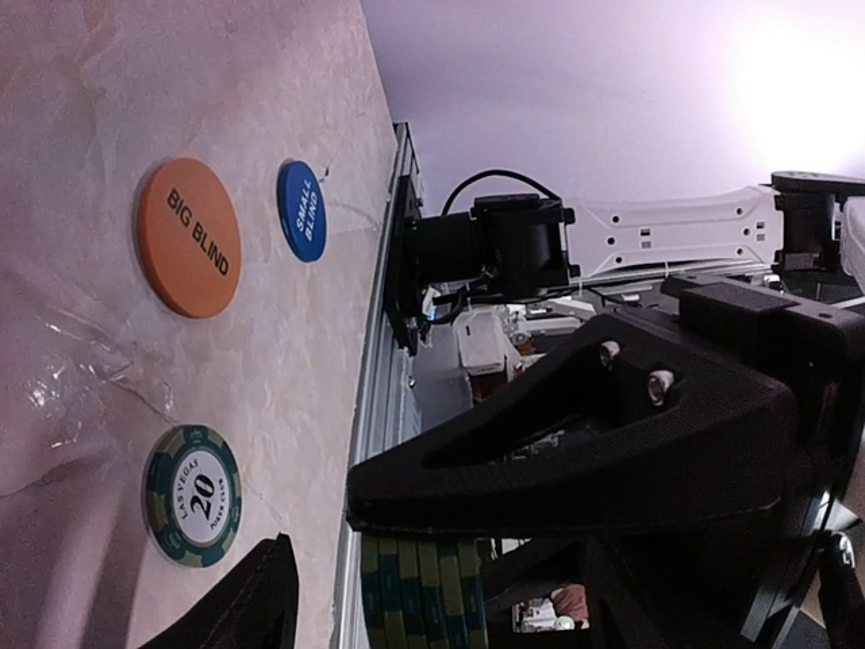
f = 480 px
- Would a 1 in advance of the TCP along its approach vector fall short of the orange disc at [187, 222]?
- Yes
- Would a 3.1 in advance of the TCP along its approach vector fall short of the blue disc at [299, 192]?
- Yes
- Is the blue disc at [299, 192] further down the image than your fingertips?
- No.
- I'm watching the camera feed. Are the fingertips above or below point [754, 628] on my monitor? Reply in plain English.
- In the image, the fingertips are above point [754, 628].
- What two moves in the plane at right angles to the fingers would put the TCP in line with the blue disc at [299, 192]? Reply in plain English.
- 2.5 in to the left and 2.0 in up in the gripper frame.
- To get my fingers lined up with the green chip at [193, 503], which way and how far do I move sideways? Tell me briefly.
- Should be 2.6 in to the left.
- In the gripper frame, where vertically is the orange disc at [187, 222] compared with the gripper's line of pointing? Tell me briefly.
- About 2.3 in up.
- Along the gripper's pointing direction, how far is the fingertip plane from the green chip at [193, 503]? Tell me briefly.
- Approx. 0.7 in.
